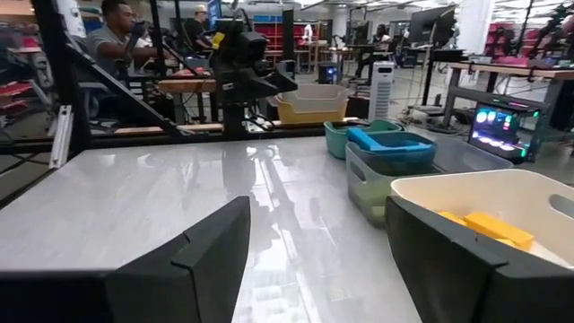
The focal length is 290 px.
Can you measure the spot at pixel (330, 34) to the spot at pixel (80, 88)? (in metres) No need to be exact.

3.85

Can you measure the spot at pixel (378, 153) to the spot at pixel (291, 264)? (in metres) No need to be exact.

0.26

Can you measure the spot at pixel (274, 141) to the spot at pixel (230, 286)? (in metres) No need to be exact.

0.65

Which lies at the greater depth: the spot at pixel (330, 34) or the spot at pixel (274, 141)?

spot at pixel (330, 34)

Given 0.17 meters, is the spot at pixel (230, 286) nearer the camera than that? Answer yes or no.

Yes.

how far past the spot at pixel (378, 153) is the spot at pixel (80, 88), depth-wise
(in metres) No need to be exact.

0.15

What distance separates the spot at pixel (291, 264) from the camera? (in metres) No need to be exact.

0.33

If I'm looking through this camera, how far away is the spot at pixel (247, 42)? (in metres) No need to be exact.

0.54

